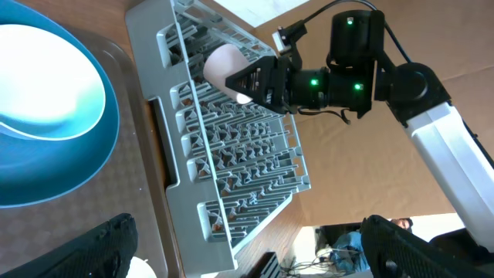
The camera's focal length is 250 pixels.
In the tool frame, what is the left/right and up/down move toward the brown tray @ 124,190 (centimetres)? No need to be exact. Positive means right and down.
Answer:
(-18, 15)
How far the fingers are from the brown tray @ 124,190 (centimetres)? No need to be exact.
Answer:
31
